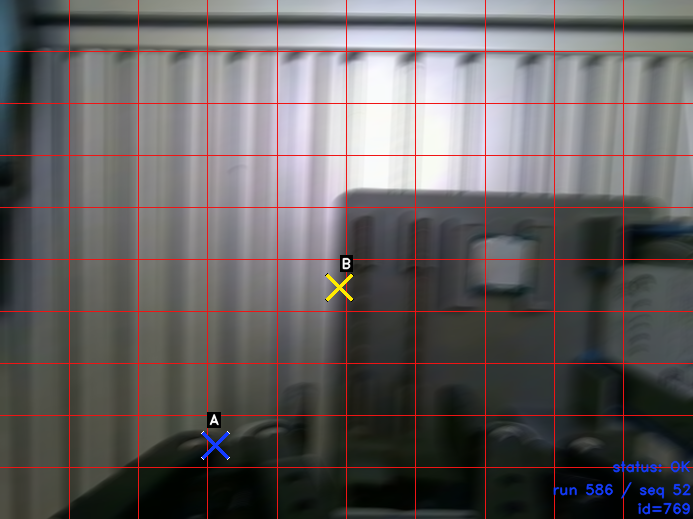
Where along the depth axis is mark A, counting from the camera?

0.101 metres

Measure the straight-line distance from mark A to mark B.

0.192 metres

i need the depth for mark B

0.290 metres

